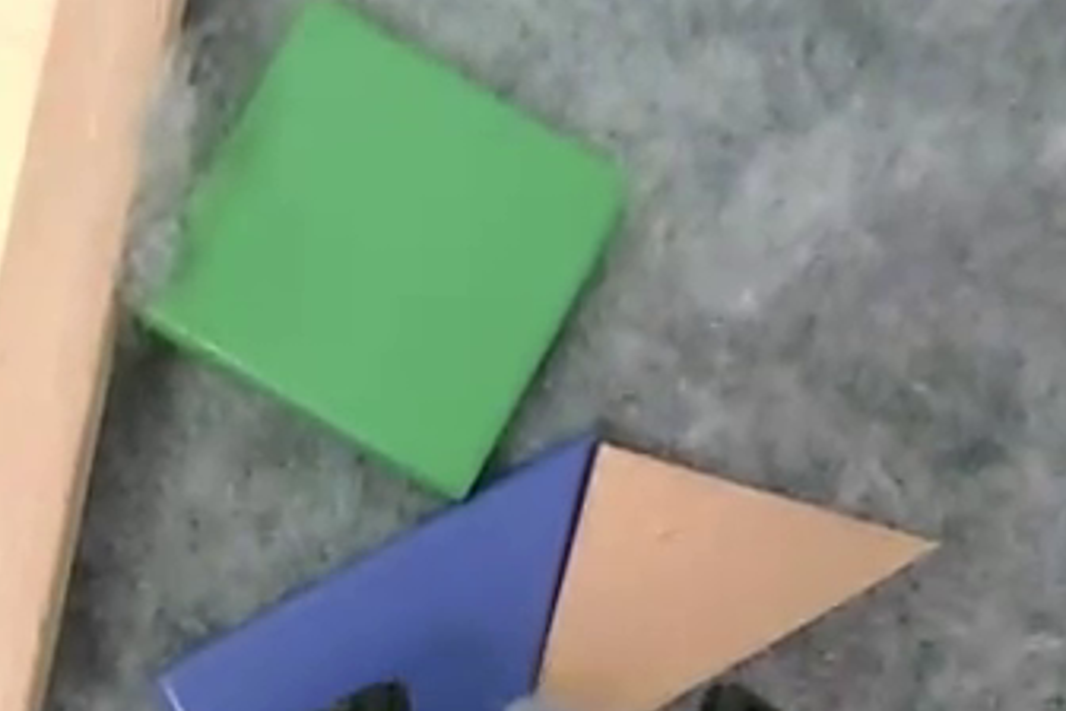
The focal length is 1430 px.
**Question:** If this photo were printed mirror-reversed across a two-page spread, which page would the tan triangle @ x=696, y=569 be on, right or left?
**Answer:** left

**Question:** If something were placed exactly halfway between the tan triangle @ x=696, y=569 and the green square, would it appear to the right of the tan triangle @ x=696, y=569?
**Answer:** no

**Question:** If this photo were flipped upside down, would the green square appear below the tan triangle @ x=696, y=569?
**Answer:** yes

